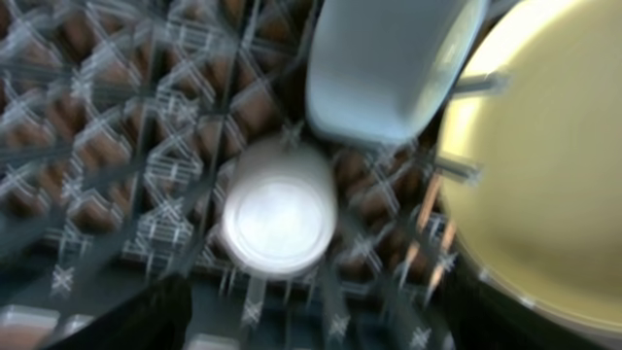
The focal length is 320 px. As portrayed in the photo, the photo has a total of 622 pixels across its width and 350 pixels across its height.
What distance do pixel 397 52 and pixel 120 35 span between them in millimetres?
201

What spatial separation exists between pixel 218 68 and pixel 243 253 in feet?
0.474

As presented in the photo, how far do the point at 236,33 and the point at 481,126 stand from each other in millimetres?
194

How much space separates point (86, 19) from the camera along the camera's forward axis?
22.6 centimetres

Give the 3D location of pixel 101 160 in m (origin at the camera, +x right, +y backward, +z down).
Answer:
(-0.169, -0.250, -0.012)

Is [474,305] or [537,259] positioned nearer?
[474,305]

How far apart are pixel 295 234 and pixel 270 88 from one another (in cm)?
12.7

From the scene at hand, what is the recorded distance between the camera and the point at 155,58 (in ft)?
0.754

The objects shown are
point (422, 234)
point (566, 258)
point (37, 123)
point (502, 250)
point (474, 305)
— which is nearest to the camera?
point (474, 305)

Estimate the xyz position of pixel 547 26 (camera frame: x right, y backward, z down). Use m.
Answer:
(0.146, -0.194, -0.092)

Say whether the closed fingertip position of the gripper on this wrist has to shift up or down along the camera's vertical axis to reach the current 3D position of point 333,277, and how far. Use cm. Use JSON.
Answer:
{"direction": "down", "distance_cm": 4.6}

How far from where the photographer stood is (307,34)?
0.232 m

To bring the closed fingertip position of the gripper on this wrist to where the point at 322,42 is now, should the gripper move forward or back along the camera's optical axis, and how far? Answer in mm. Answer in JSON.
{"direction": "forward", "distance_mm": 39}

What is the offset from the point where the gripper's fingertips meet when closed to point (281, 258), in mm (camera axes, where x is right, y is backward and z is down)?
(-15, -69, 9)

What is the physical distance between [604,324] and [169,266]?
0.275m

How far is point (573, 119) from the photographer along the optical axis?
17.8 cm

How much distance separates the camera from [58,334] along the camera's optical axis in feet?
0.672

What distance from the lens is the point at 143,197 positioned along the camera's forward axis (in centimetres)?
25.4

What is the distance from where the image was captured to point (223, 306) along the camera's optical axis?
25.5 centimetres

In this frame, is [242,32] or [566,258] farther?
[242,32]

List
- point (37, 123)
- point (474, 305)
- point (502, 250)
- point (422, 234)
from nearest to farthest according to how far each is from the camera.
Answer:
point (474, 305) < point (502, 250) < point (422, 234) < point (37, 123)

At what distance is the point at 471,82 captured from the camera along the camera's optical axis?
0.190 m

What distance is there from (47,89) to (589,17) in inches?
13.96

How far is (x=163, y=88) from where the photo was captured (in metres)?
0.231

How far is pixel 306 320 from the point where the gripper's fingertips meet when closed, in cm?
19.9

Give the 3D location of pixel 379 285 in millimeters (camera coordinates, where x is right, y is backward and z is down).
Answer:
(56, -266, 93)

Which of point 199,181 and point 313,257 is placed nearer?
point 313,257
